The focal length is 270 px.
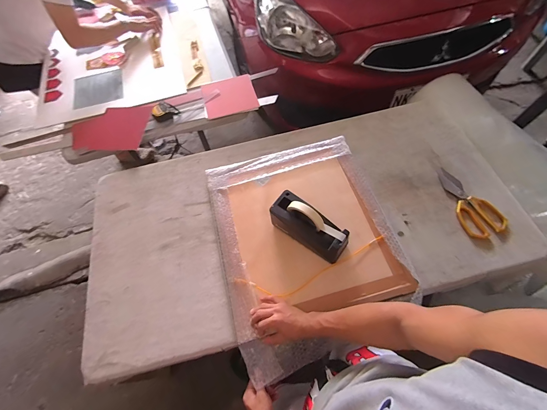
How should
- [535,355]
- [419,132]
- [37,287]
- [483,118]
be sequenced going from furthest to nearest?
[37,287], [483,118], [419,132], [535,355]

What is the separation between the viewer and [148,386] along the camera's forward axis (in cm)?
130.9

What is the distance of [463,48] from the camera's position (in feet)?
5.55

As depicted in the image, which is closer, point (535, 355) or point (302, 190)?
point (535, 355)

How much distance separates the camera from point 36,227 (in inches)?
68.11

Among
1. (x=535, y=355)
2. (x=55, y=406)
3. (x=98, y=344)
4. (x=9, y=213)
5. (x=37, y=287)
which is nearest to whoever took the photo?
(x=535, y=355)

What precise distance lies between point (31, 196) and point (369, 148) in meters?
2.23

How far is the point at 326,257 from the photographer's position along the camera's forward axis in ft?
2.21

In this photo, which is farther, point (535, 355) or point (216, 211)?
point (216, 211)

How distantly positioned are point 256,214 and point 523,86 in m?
2.41

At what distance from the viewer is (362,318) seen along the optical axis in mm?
475

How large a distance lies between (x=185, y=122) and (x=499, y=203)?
3.443ft

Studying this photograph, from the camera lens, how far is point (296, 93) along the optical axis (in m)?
1.40

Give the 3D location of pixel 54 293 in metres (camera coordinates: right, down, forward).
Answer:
(-1.237, 0.498, 1.499)

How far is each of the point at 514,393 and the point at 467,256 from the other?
611mm

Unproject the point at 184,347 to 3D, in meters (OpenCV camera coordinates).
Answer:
(-0.217, 0.347, 0.648)

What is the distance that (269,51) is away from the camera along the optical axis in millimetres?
1307

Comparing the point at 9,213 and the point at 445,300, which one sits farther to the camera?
the point at 9,213

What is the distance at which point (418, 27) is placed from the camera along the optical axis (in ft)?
4.30

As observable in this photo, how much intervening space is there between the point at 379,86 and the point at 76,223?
6.464ft

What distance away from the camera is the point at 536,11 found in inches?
51.83

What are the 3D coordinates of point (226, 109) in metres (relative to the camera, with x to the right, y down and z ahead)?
(-0.180, -0.364, 1.015)

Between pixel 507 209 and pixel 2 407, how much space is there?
222.3 centimetres
